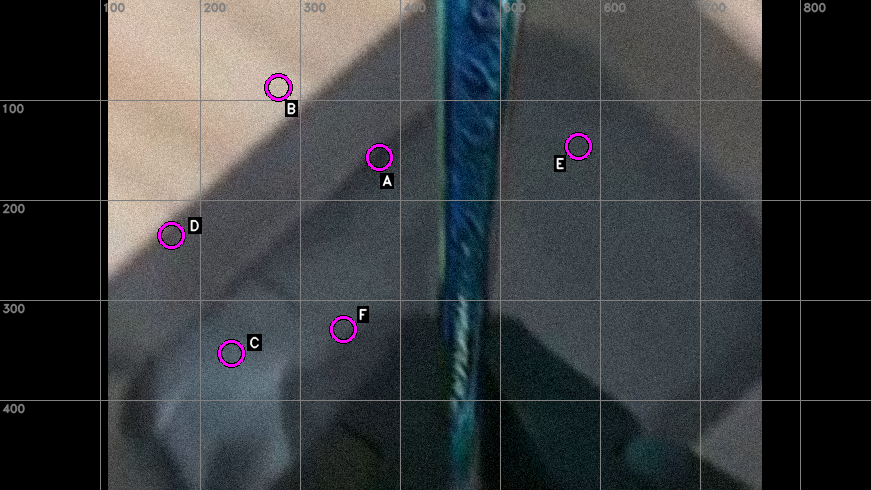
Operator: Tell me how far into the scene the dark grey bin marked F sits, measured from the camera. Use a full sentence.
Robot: The estimated depth of the dark grey bin marked F from the camera is 9.6 in.
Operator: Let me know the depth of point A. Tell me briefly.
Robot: Point A is at a depth of 9.9 in.
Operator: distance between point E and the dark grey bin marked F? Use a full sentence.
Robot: The vector from point E to the dark grey bin marked F has a length of 3.4 in.
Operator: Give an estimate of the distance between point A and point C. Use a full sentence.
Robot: Going straight from point A to point C covers 2.8 in.
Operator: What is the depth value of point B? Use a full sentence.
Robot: Relative to the camera, point B sits at a depth of 9.9 in.
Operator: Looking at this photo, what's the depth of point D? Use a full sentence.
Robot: As far as I can tell, point D is 9.6 in from the camera.
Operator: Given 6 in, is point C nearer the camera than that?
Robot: Nope
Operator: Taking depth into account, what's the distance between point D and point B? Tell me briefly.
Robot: From point D to point B it is 2.1 in.
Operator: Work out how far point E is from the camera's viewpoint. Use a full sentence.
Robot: As far as I can tell, point E is 9.9 in from the camera.
